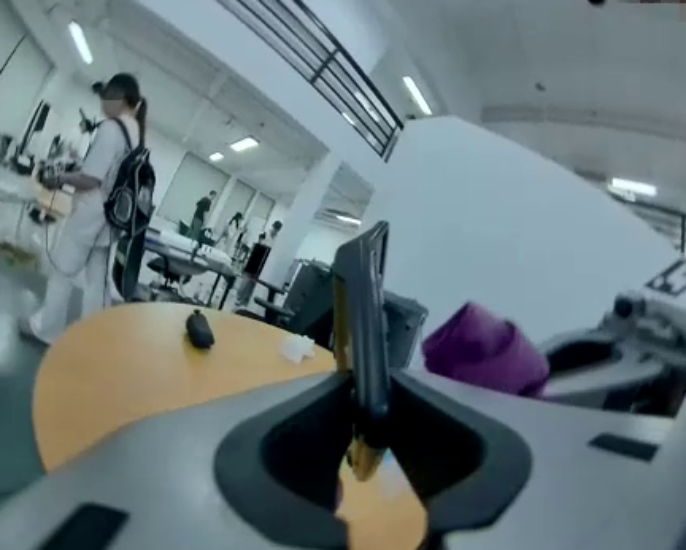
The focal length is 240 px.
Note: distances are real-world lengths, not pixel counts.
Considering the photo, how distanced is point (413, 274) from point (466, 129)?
2001mm

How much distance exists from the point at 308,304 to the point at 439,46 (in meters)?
4.836

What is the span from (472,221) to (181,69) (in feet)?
13.535

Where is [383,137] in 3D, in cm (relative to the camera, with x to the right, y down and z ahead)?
(59.9, -212.1, 329.9)

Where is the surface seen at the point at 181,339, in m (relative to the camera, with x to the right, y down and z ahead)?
(-0.477, 0.196, 0.647)

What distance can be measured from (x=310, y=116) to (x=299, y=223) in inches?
47.83

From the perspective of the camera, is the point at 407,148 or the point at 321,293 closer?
the point at 321,293

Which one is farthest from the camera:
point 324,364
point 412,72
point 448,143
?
point 412,72

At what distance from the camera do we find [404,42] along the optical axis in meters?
2.787

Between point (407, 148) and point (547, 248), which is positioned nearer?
point (547, 248)

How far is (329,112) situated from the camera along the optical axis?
7.917ft

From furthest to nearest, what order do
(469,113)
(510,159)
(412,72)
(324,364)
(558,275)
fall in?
(469,113)
(412,72)
(510,159)
(558,275)
(324,364)

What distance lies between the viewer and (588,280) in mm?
1417

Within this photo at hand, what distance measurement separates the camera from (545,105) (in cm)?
317.8

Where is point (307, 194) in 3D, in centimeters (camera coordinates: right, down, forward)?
(-42.6, -92.8, 268.7)

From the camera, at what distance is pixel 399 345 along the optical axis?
1770 mm

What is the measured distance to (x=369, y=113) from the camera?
2.970 metres

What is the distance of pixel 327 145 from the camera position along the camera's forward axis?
8.443 feet

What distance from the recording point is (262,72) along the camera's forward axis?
73.05 inches

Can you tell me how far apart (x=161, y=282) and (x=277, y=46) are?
3.020 meters

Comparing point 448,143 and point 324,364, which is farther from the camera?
point 448,143

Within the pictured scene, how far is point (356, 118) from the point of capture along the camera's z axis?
288.1cm

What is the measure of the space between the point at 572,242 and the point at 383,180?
2.463 meters
